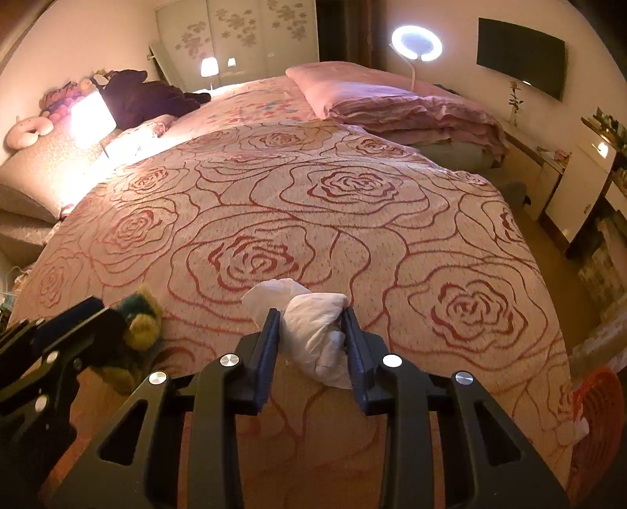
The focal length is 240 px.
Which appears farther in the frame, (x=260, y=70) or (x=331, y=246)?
(x=260, y=70)

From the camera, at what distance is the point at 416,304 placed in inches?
5.36

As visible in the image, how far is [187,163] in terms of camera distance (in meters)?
0.272

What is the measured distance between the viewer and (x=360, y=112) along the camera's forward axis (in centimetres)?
62.4

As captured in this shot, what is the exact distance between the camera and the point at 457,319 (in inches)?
4.99

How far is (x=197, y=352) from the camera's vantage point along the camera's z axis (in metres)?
0.120

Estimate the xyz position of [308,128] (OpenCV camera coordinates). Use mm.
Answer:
(-5, -216, 362)

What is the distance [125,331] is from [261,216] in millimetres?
134

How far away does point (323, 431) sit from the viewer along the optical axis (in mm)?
94

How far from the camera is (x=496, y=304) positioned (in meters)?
0.130

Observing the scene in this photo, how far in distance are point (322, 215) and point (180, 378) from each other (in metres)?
0.153

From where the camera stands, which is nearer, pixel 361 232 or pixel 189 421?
pixel 189 421

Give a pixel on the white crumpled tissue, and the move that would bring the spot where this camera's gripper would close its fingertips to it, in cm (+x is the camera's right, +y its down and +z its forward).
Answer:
[314, 333], offset (0.0, -0.4, -2.8)

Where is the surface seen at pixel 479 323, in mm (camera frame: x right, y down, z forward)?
(107, 42, 123)

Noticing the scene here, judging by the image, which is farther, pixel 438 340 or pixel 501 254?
pixel 501 254

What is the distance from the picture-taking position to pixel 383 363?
0.075 m

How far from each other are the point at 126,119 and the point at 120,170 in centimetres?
113.5

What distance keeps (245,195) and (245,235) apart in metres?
0.055

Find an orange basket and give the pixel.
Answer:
(600, 407)
